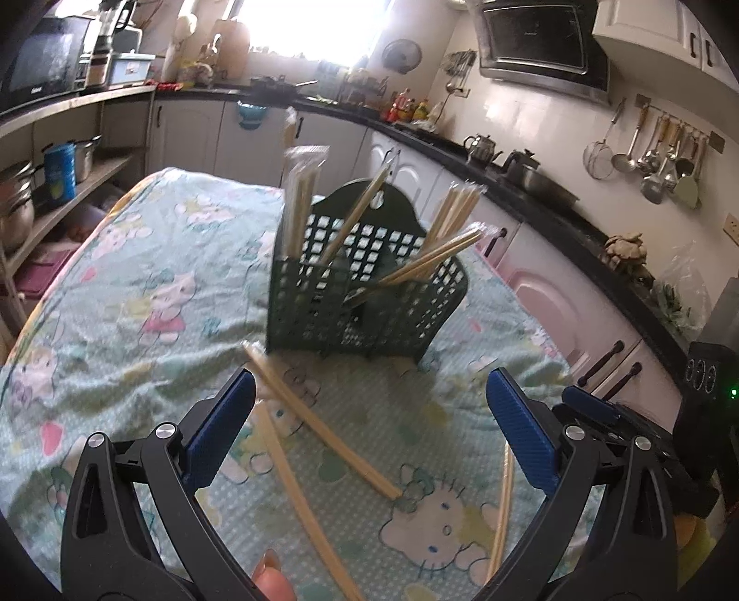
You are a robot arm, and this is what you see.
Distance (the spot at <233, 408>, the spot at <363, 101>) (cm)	213
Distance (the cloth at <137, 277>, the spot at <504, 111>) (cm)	171
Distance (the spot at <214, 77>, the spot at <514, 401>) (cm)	212
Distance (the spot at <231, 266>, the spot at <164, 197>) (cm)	25
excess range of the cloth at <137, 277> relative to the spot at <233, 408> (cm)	17
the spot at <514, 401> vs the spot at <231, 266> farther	spot at <231, 266>
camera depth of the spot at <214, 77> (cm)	123
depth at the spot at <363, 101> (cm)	169
